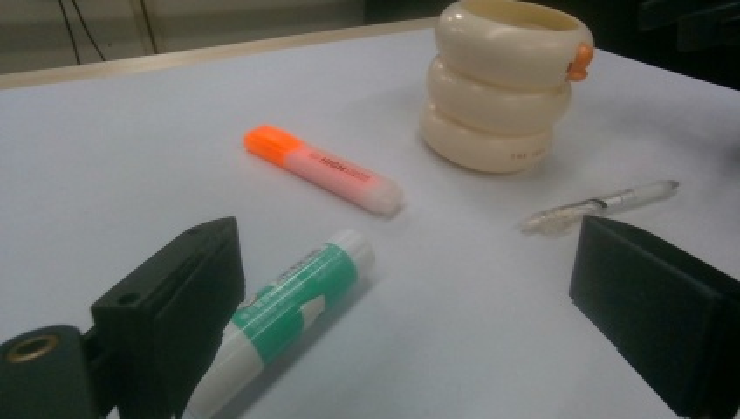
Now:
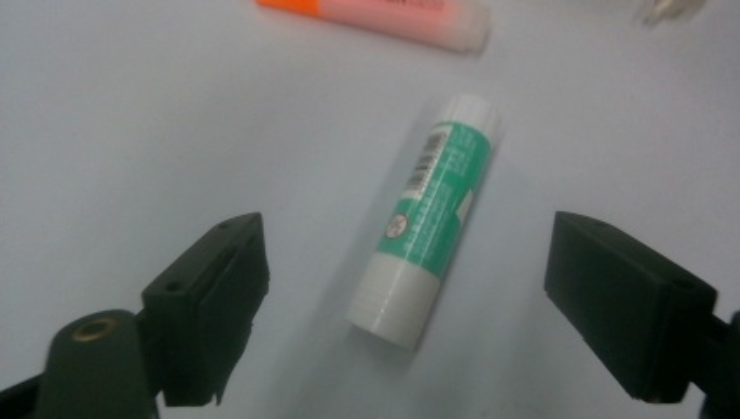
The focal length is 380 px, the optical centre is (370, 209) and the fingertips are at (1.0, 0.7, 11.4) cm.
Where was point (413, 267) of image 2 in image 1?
[245, 339]
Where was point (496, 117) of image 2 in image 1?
[369, 252]
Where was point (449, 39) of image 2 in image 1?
[367, 202]
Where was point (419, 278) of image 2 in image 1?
[246, 352]
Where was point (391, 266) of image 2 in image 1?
[229, 330]
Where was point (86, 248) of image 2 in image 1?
out of view
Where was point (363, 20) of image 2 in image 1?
[312, 175]
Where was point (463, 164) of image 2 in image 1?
[322, 273]
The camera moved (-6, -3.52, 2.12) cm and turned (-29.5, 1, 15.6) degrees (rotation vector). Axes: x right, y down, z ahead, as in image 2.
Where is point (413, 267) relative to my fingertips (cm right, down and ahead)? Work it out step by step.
Match in image 1: (245, 339)
Lens distortion: small
Corrected for the turn = (245, 339) rotated by (29.5, -1, -15.6) degrees = (256, 169)
Parallax in x = 256 - 413 = -157 px
Pixels from centre = 256 - 370 = -114 px
Depth = (focal length * move right - pixels from centre * move ahead) / parallax = (380 * (-6) - (-114) * 2.12) / (-157) = (-2280 - (-241.68)) / (-157) = -2038.32 / (-157) = 13.0 cm
Right of the camera = (x - centre x) * depth / focal length = (413 - 370) * 13.0 / 380 = 1.5 cm
Down from the camera = (y - centre y) * depth / focal length = (267 - 209) * 13.0 / 380 = 2.0 cm
From the fingertips = (right, down, depth) - fingertips = (1.5, 2.0, 13.0) - (1.0, 0.7, 11.4) = (0.5, 1.3, 1.6) cm
Between the fingers? maybe
